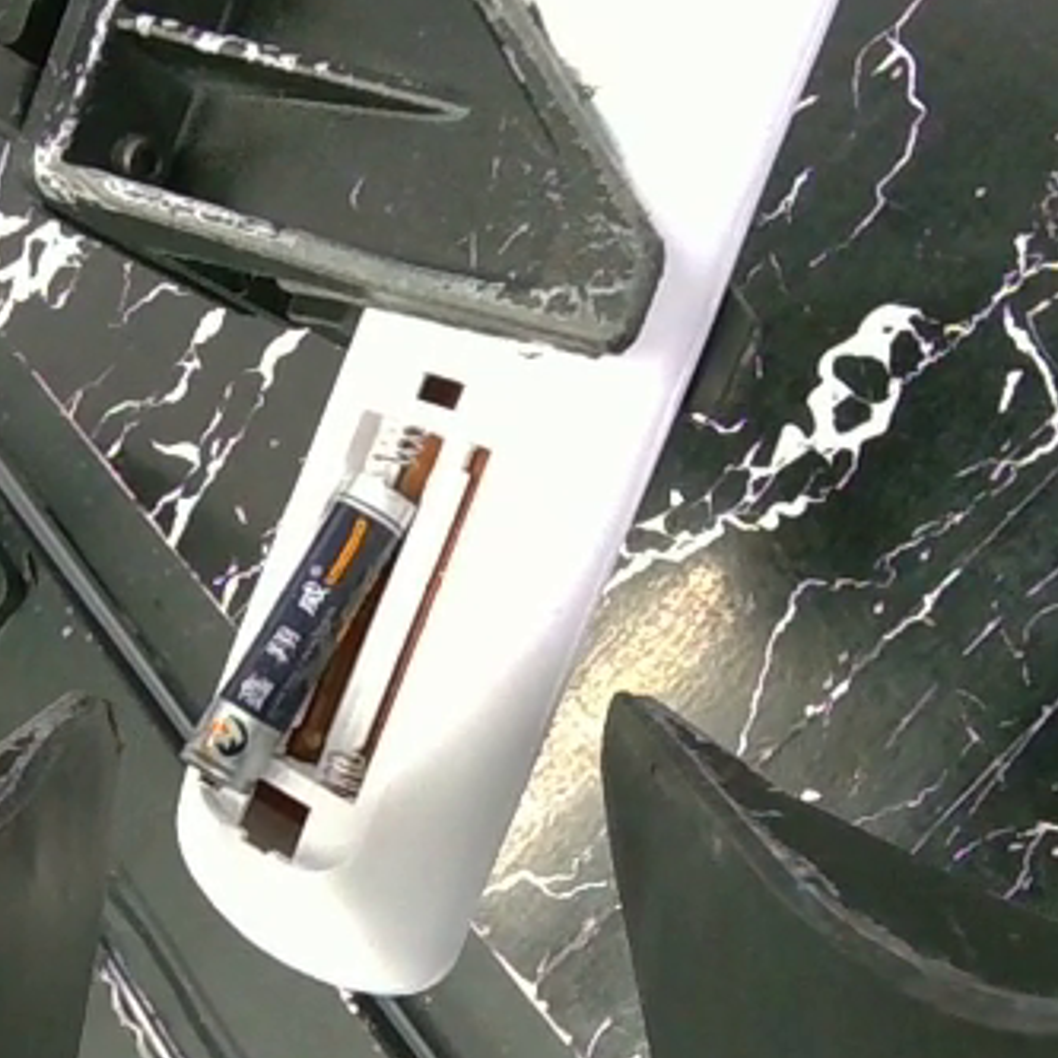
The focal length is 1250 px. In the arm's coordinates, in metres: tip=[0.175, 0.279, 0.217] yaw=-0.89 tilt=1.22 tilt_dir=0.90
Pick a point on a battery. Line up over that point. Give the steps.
Battery: at (262, 697)
Going straight down, the gripper lands at: (369, 730)
Gap right in the picture ≈ -0.013 m
Gap up in the picture ≈ 0.005 m
Picture right, in the arm's axes = (cos(yaw), sin(yaw)) = (cos(-0.89), sin(-0.89)) = (0.629, -0.777)
Picture up, in the arm's axes = (-sin(yaw), cos(yaw)) = (0.777, 0.629)
Move = gap right × picture right + gap up × picture up = -0.013 × (0.629, -0.777) + 0.005 × (0.777, 0.629) = (-0.004, 0.013) m
Goal = tip + move = (0.175, 0.279) + (-0.004, 0.013) = (0.171, 0.292) m
Length of the move = √((-0.004)² + 0.013²) = 0.014 m
Lined up to begin with (within 0.02 m)? 0.014 < 0.02, so yes
